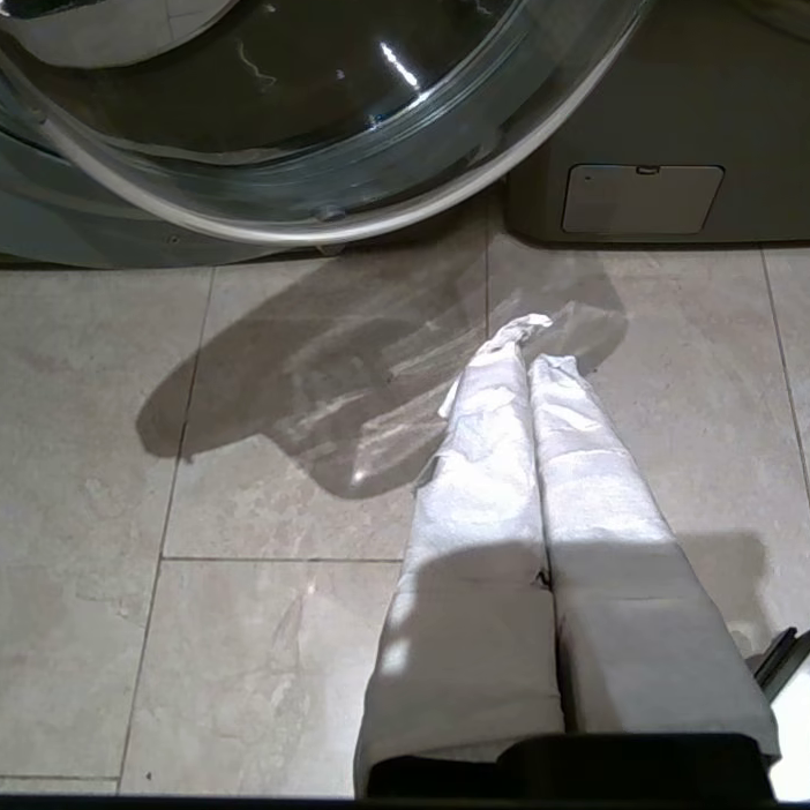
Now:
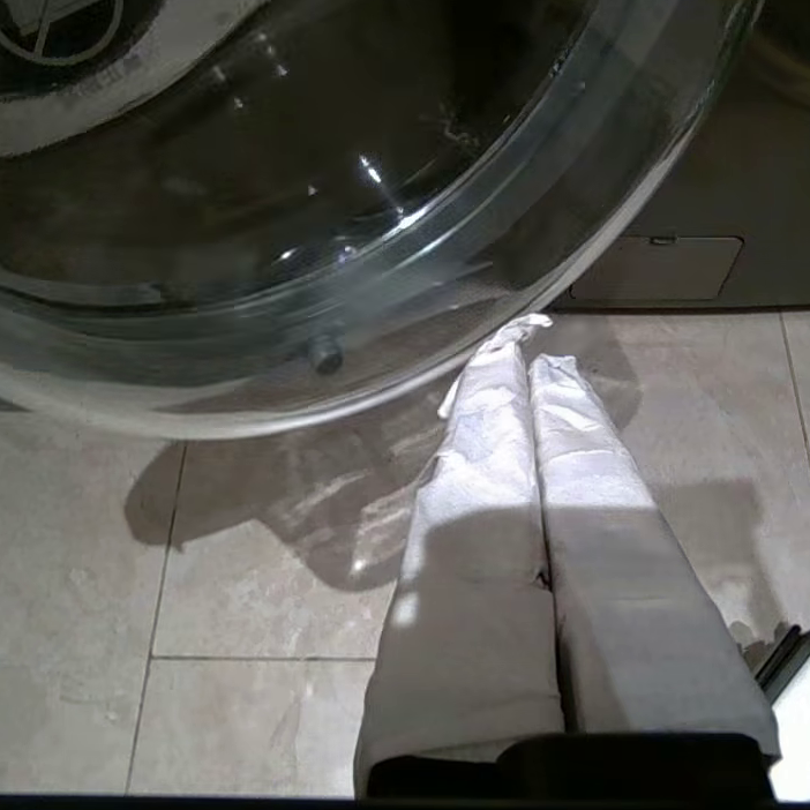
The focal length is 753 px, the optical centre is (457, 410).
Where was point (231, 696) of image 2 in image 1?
[237, 593]
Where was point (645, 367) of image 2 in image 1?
[632, 298]
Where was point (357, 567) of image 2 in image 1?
[357, 477]
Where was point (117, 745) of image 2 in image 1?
[129, 638]
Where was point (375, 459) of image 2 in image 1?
[375, 380]
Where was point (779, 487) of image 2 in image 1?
[758, 407]
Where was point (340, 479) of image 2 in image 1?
[342, 398]
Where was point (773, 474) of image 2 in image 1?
[753, 396]
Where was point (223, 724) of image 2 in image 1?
[230, 618]
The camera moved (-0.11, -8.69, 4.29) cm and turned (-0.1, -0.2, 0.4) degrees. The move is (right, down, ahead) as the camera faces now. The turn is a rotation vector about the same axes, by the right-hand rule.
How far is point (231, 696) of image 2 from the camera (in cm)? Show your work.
Match in image 1: (237, 593)
Lens distortion: small
Without the rotation = (237, 593) rotated by (0.1, 0.2, -0.4) degrees = (241, 593)
Disparity in y = 593 - 696 = -103 px
Pixels from centre = 593 - 410 = 183 px
Depth = (focal length * move down - pixels from centre * move ahead) / disparity = (753 * (-8.69) - 183 * 4.29) / (-103) = (-6543.57 - 785.07) / (-103) = -7328.64 / (-103) = 71.2 cm
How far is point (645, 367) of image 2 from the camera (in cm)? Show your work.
Match in image 1: (632, 298)
Lens distortion: small
Without the rotation = (632, 298) rotated by (0.1, 0.2, -0.4) degrees = (634, 295)
Disparity in y = 295 - 367 = -72 px
Pixels from centre = 295 - 410 = -115 px
Depth = (focal length * move down - pixels from centre * move ahead) / disparity = (753 * (-8.69) - (-115) * 4.29) / (-72) = (-6543.57 - (-493.35)) / (-72) = -6050.22 / (-72) = 84.0 cm
